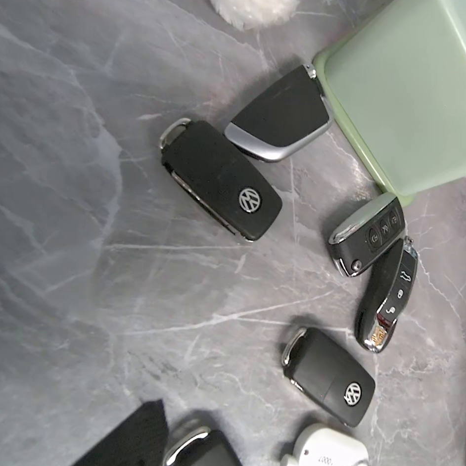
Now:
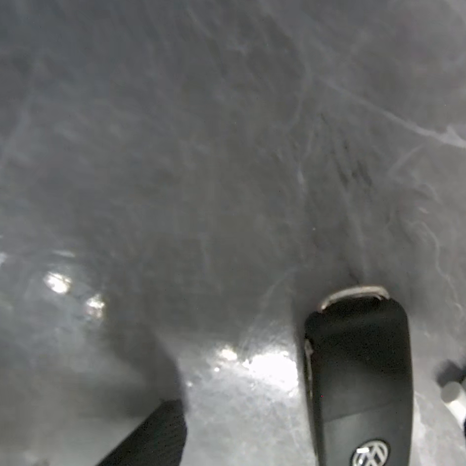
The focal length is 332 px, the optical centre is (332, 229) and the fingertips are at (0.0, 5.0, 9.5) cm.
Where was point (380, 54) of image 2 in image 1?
[153, 303]
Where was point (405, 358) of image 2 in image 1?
[233, 462]
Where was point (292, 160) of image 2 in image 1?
[118, 385]
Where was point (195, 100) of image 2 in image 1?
[41, 387]
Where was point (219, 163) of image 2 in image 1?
[68, 414]
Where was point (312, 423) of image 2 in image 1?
out of view
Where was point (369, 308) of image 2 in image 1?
[196, 447]
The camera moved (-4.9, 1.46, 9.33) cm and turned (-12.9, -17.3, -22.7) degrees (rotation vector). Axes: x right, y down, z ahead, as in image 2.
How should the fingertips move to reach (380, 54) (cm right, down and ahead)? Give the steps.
In image 1: (153, 303)
Lens distortion: small, but non-square pixels can throw off triangulation
Depth ≈ 9.4 cm
Right of the camera ≈ 1.4 cm
Down from the camera ≈ -4.6 cm
From the fingertips = (right, down, depth) − fingertips = (1.4, -4.6, 9.4) − (0.0, 5.0, 9.5) = (1.4, -9.6, -0.1) cm
If I closed now, would that point be between the fingertips? no
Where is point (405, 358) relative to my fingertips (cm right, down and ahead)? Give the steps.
In image 1: (233, 462)
Lens distortion: small
Without the rotation = (233, 462) rotated by (12.9, 17.3, 22.7) degrees = (284, 327)
Disparity in x = 284 − 405 = -121 px
Pixels from centre = 284 − 332 = -48 px
Depth = (focal length × move right − pixels from centre × move ahead) ÷ disparity = (332 × (-4.9) − (-48) × 9.33) ÷ (-121) = (-1626.8 − (-447.84)) ÷ (-121) = -1178.96 ÷ (-121) = 9.7 cm
Right of the camera ≈ 2.2 cm
Down from the camera ≈ 3.5 cm
From the fingertips = (right, down, depth) − fingertips = (2.2, 3.5, 9.7) − (0.0, 5.0, 9.5) = (2.2, -1.5, 0.2) cm
If I closed now, would that point be between the fingertips? maybe
